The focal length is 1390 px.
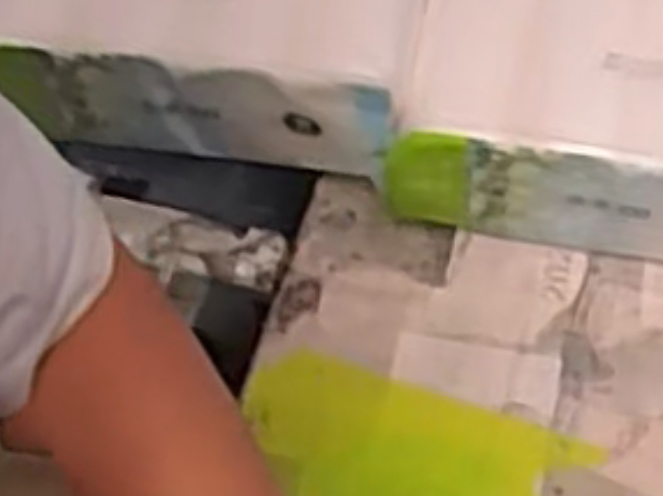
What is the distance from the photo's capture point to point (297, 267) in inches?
26.96

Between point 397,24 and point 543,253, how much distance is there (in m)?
0.13

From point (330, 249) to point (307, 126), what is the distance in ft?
0.21

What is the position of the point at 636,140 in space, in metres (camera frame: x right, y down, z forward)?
(0.136, -0.048, 0.614)

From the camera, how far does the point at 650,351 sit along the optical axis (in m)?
0.65

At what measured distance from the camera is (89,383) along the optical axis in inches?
15.83

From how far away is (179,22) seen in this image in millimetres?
655

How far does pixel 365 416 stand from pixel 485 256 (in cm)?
10.7

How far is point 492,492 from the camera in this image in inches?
24.24

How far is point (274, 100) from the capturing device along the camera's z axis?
65.1 cm

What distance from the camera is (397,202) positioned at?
0.68 meters

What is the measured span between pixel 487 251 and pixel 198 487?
317 mm

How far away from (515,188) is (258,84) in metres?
0.13

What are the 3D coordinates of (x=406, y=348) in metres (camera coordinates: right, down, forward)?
(0.036, 0.048, 0.661)

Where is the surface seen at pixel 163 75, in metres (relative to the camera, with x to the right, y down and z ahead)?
(-0.078, -0.080, 0.653)

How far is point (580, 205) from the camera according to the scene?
647 mm

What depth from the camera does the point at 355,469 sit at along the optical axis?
2.046 ft

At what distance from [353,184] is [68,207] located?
0.31 metres
